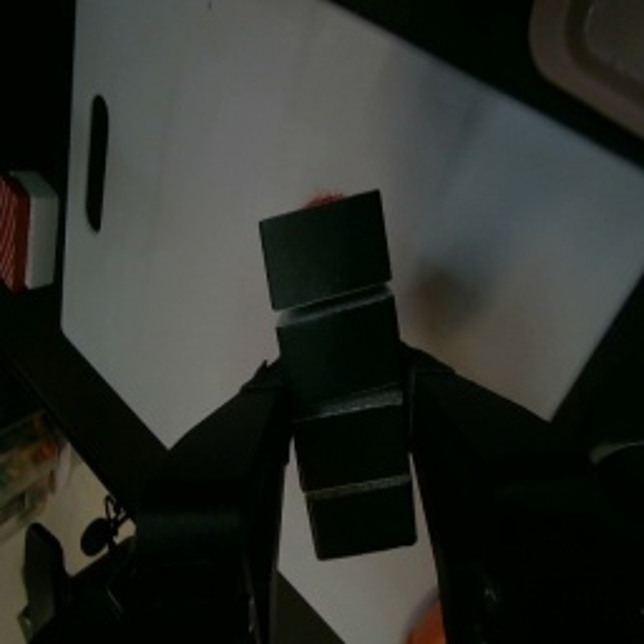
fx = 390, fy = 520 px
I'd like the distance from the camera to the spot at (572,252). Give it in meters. 0.176 m or so.
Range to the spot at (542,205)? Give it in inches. It's about 7.0 in away.
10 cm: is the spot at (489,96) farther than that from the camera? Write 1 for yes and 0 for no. 1
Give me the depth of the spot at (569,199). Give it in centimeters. Roughly 17.3 cm.
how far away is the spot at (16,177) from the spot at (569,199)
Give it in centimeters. ~44.2 cm
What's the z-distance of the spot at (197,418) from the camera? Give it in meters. The spot at (197,418) sits about 0.328 m away.
